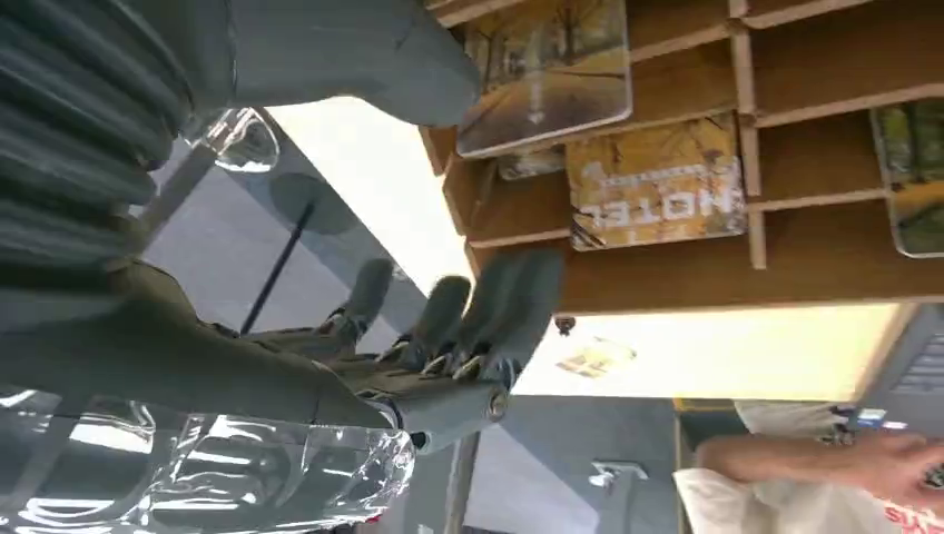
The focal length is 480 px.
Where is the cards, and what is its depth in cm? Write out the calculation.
Location: (657, 184)
Endpoints: (569, 193), (741, 174)
Span in pixels = √((741 − 569)² + (193 − 174)²) = 173 px
Physical span ≈ 5.3 cm
Depth = focal length × physical span / span in pixels = 480 × 5.3 / 173 = 14.7 cm
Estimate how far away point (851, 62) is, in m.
0.131
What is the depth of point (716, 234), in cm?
14.7
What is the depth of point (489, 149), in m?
0.147
